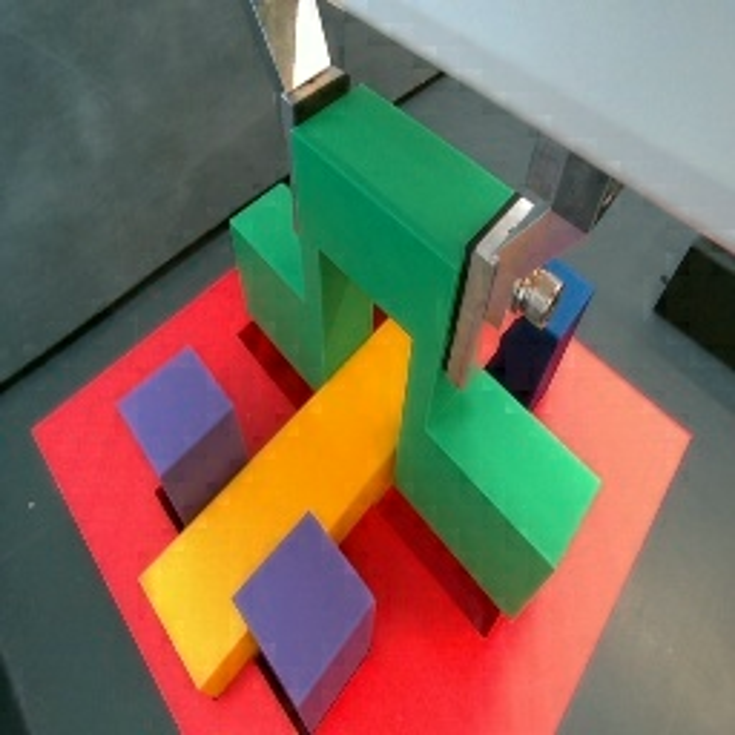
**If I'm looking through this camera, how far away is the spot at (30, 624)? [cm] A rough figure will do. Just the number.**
22

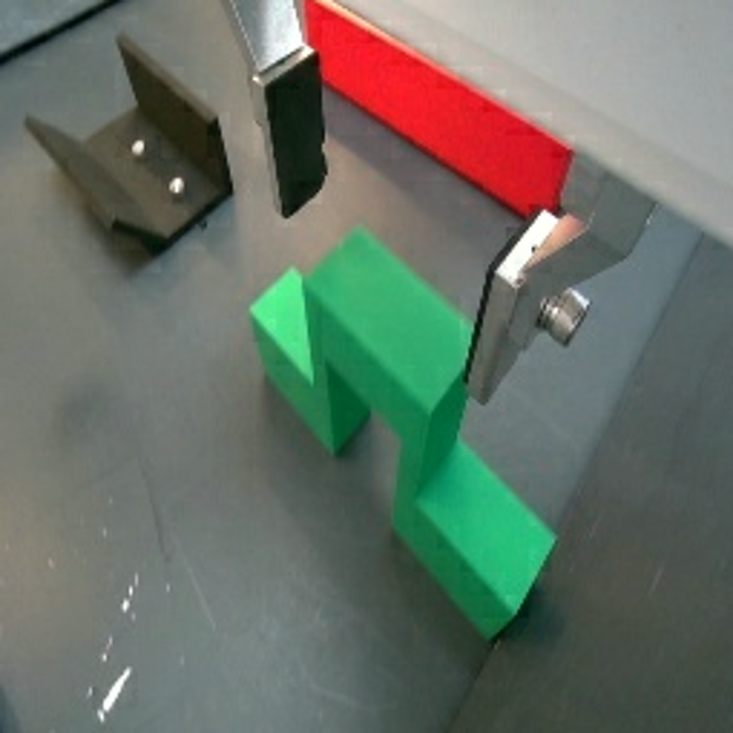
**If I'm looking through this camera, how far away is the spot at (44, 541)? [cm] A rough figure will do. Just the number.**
22

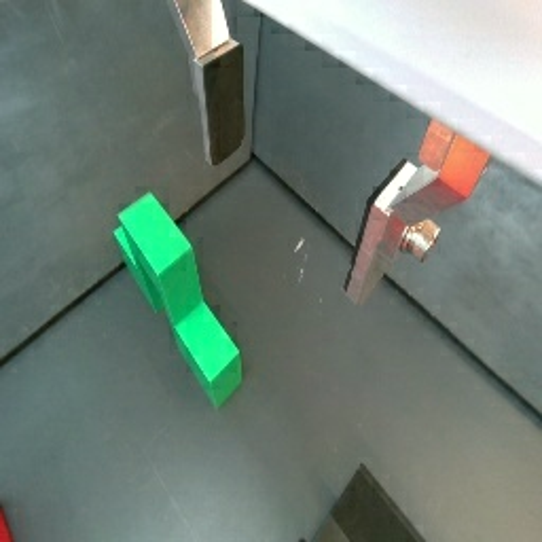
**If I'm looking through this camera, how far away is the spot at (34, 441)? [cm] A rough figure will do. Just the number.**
28

